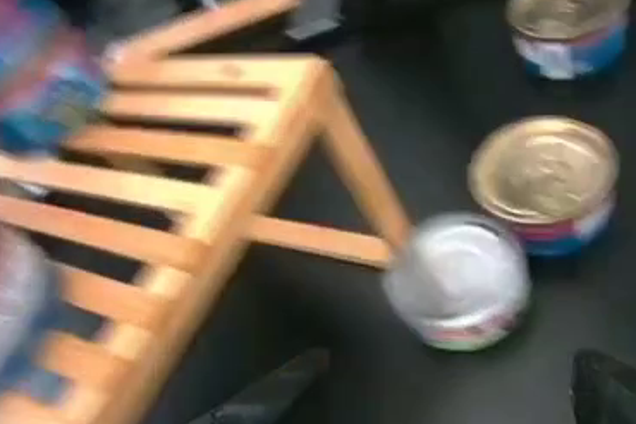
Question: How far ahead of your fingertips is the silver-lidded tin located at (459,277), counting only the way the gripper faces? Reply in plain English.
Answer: The fingertips would come level with the silver-lidded tin located at (459,277) after a forward move of 22.3 cm.

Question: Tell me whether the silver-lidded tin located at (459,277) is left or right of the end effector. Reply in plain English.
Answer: Horizontally, the silver-lidded tin located at (459,277) is offset from the gripper to the right.

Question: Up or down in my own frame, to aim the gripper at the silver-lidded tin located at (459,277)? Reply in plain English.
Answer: In the gripper's own frame, pointing straight at the silver-lidded tin located at (459,277) requires the gripper to move down.

